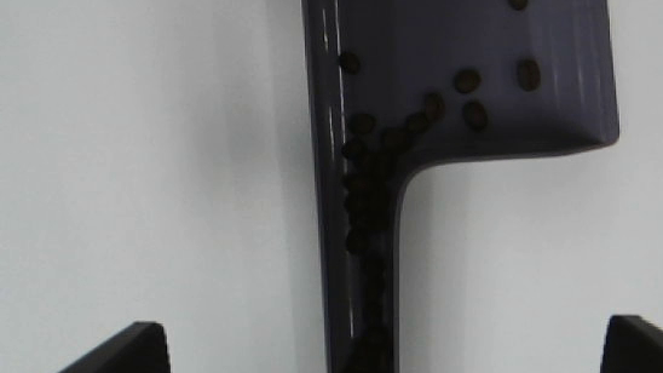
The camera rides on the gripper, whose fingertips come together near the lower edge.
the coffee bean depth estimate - 22.3 cm
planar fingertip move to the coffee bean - 3.5 cm to the right, then 2.5 cm up
